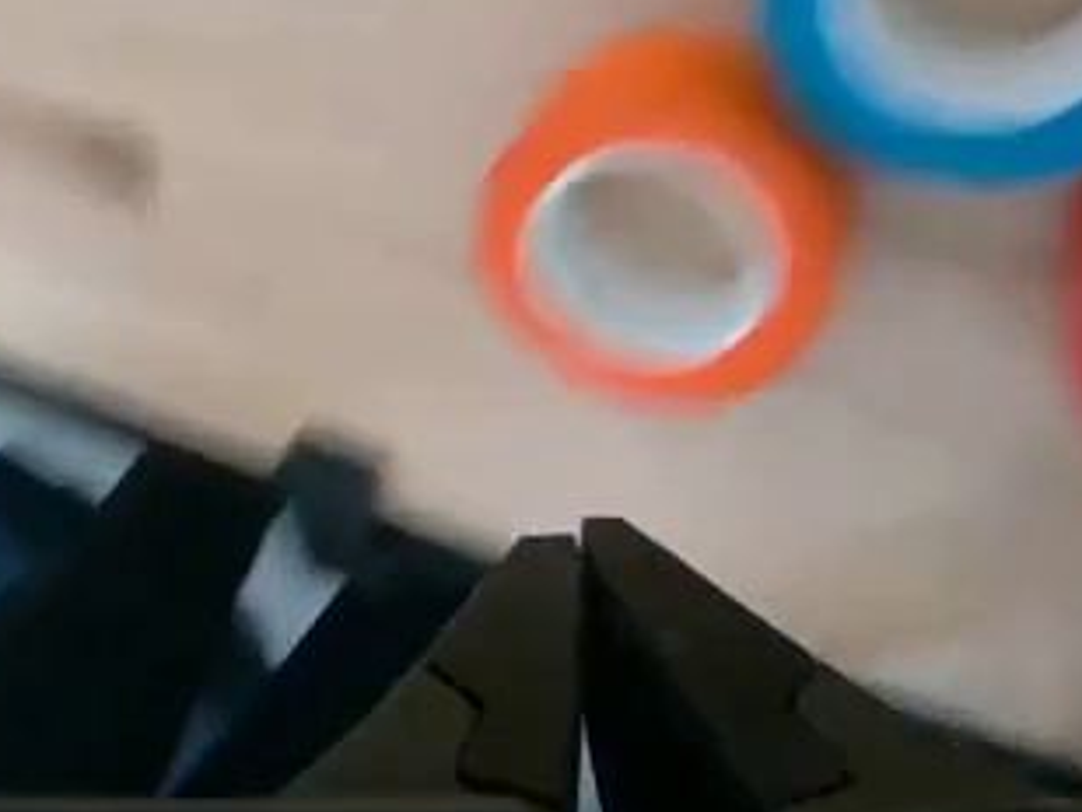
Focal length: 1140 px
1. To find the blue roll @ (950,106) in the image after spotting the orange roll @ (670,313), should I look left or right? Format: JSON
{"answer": "right"}
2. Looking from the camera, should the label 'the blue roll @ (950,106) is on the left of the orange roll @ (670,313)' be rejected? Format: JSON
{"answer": "yes"}
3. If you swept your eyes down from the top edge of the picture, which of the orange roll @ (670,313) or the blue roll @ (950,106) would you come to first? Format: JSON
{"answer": "the blue roll"}
